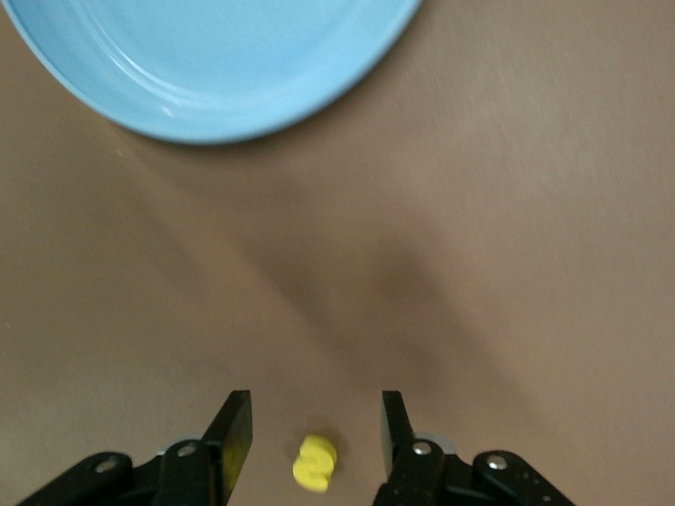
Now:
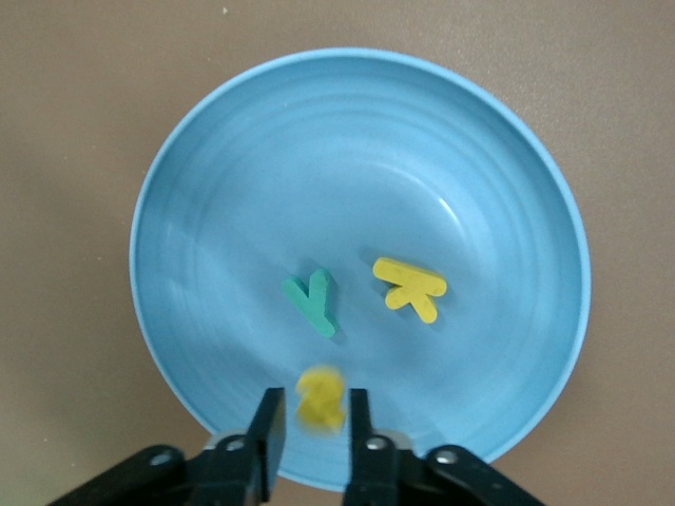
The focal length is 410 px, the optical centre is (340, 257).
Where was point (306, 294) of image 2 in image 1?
out of view
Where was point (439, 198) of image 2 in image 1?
out of view
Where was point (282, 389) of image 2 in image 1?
on the gripper
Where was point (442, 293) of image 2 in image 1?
out of view
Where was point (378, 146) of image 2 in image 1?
out of view
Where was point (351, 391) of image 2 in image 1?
on the gripper
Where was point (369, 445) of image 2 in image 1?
on the gripper
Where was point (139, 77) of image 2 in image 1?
out of view
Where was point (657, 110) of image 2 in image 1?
out of view
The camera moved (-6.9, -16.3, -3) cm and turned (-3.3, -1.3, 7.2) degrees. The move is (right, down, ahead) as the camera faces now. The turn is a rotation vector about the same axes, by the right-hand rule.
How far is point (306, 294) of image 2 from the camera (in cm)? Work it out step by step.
Same point in image 1: out of view, so can't triangulate
Depth ~ 19.2 cm
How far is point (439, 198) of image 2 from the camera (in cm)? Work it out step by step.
Same point in image 1: out of view, so can't triangulate
Depth ~ 17.3 cm
